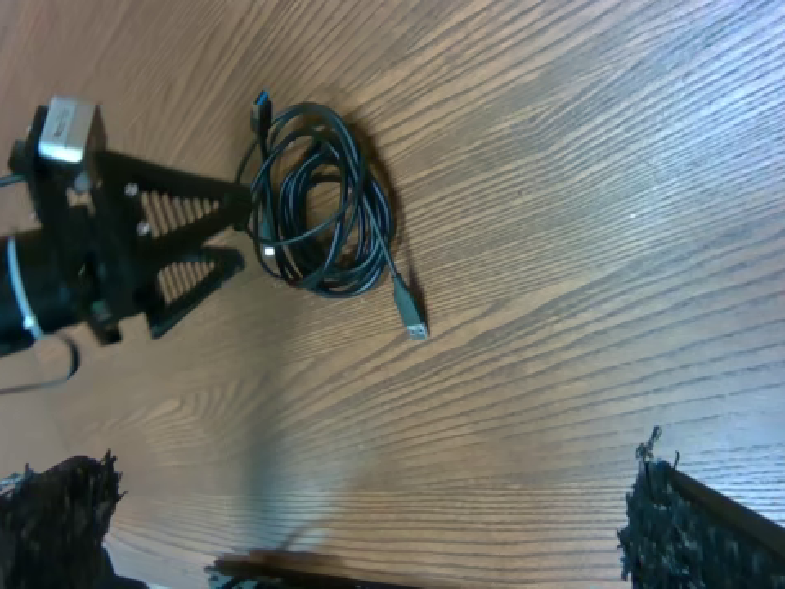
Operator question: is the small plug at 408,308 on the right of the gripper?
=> yes
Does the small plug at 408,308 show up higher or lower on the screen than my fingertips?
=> higher
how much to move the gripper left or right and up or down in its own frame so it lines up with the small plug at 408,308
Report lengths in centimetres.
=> 1.9 right / 8.6 down
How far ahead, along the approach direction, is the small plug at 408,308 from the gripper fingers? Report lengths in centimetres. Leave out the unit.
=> 24.6
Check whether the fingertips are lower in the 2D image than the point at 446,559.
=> no
